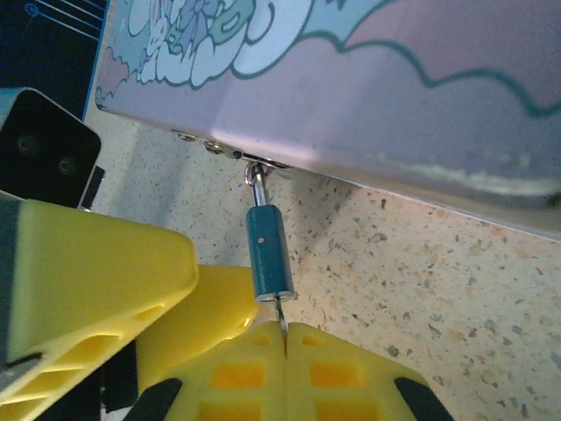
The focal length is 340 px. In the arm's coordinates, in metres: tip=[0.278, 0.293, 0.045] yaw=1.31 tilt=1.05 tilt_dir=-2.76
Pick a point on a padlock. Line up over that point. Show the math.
Padlock: at (267, 250)
Spot straight below the gripper: (363, 336)
Error right in the picture ≈ 0.002 m
Error up in the picture ≈ 0.024 m
Picture right, in the arm's axes = (cos(yaw), sin(yaw)) = (cos(1.31), sin(1.31)) = (0.258, 0.966)
Picture up, in the arm's axes = (-sin(yaw), cos(yaw)) = (-0.966, 0.258)
Move = error right × picture right + error up × picture up = 0.002 × (0.258, 0.966) + 0.024 × (-0.966, 0.258) = (-0.023, 0.008) m
Goal = tip + move = (0.278, 0.293) + (-0.023, 0.008) = (0.255, 0.301) m
Distance to move = √((-0.023)² + 0.008²) = 0.024 m
Lined up already (within 0.02 m)? 0.024 ≥ 0.02, so no
